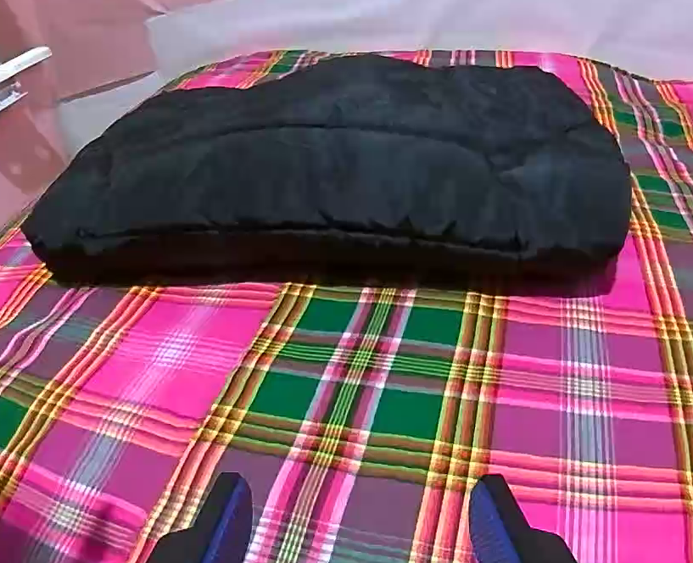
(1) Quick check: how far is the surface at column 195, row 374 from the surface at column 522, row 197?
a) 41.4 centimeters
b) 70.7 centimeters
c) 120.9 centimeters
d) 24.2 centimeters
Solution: d
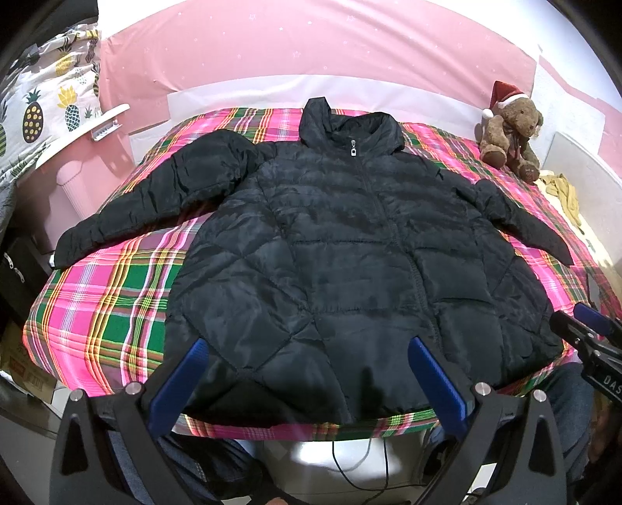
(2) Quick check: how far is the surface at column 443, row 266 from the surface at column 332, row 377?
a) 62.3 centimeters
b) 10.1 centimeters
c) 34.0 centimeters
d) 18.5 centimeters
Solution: d
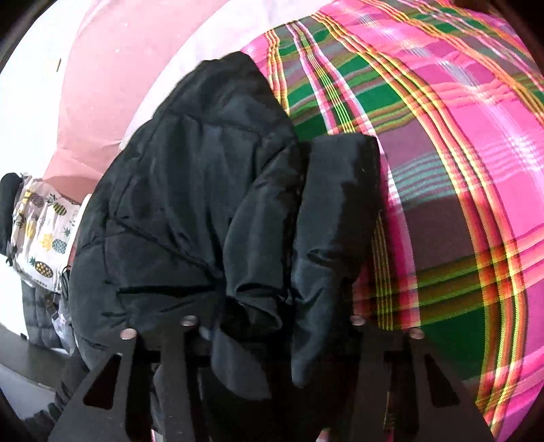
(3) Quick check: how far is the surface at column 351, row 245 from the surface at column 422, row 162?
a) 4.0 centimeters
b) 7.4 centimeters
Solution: b
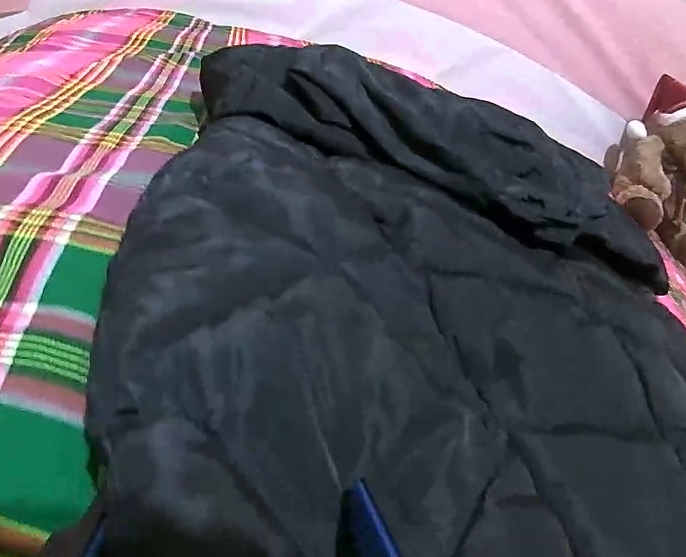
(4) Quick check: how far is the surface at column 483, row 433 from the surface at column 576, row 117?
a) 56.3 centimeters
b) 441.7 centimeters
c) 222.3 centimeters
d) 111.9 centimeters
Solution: d
